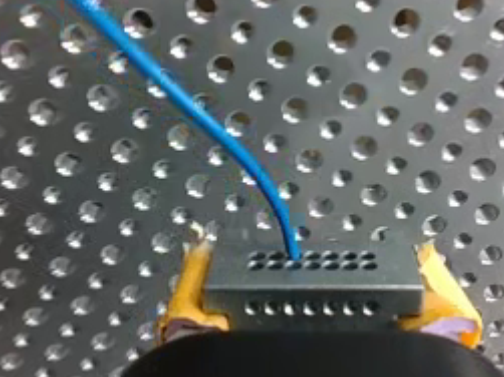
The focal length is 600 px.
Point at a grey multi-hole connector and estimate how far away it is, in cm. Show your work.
Position in the image: (352, 287)
Edges: (205, 287), (422, 287)
Size in pixels = 422 - 205 = 217 px
Physical size: about 4.0 cm
Depth = focal length * physical size / size in pixels = 600 * 4.0 / 217 = 11.1 cm
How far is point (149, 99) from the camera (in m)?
0.20
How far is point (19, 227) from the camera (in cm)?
22.1
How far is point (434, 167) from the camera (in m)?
0.22
